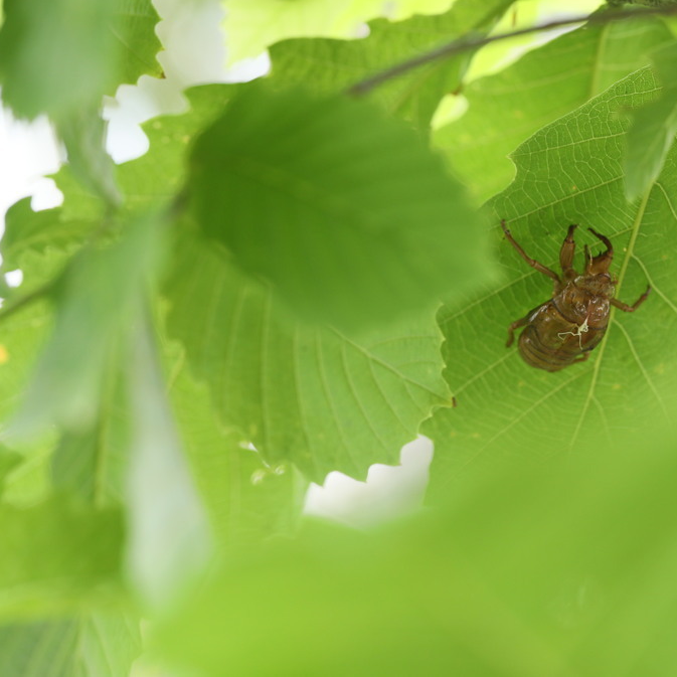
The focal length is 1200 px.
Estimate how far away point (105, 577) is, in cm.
14.7
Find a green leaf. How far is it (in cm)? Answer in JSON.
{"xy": [649, 251], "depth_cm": 22.1}
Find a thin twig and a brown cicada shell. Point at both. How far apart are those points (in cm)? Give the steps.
Thin twig: at (498, 36), depth ≈ 21.2 cm
Brown cicada shell: at (568, 307), depth ≈ 25.3 cm
Offset across the image ≈ 4.9 cm
Depth offset = 25.3 - 21.2 = 4.1 cm
Straight-line distance = sqrt(offset across the image^2 + depth offset^2) = sqrt(4.9^2 + 4.1^2) = 6.4 cm
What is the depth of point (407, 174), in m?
0.15
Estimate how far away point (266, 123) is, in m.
0.15
